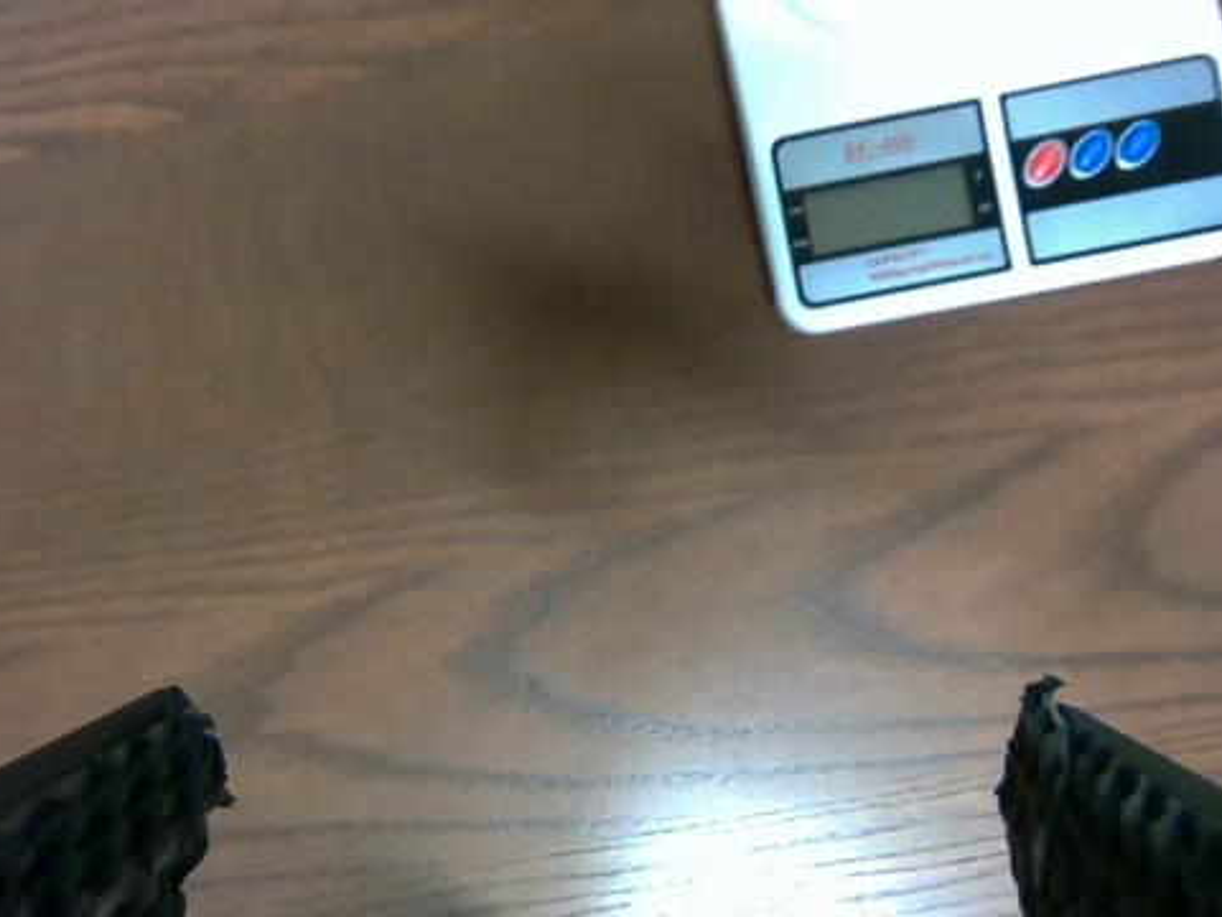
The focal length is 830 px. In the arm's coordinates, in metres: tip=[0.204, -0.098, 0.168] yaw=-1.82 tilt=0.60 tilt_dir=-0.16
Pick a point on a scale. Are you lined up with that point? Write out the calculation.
Scale: at (999, 143)
Going straight down, the gripper lands at: (646, 637)
Offset right in the image ≈ 0.111 m
Offset up in the image ≈ 0.155 m
Image right, in the arm's axes = (cos(yaw), sin(yaw)) = (cos(-1.82), sin(-1.82)) = (-0.247, -0.969)
Image up, in the arm's axes = (-sin(yaw), cos(yaw)) = (0.969, -0.247)
Move = offset right × image right + offset up × image up = 0.111 × (-0.247, -0.969) + 0.155 × (0.969, -0.247) = (0.123, -0.146) m
Goal = tip + move = (0.204, -0.098) + (0.123, -0.146) = (0.327, -0.244) m
Distance to move = √(0.123² + (-0.146)²) = 0.191 m
Lined up (within 0.02 m)? 0.191 ≥ 0.02, so no
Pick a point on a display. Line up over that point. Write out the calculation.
Display: at (912, 205)
Going straight down, the gripper lands at: (646, 637)
Offset right in the image ≈ 0.085 m
Offset up in the image ≈ 0.136 m
Image right, in the arm's axes = (cos(yaw), sin(yaw)) = (cos(-1.82), sin(-1.82)) = (-0.247, -0.969)
Image up, in the arm's axes = (-sin(yaw), cos(yaw)) = (0.969, -0.247)
Move = offset right × image right + offset up × image up = 0.085 × (-0.247, -0.969) + 0.136 × (0.969, -0.247) = (0.111, -0.116) m
Goal = tip + move = (0.204, -0.098) + (0.111, -0.116) = (0.315, -0.214) m
Distance to move = √(0.111² + (-0.116)²) = 0.161 m
Lined up before the move (within 0.02 m)? 0.161 ≥ 0.02, so no
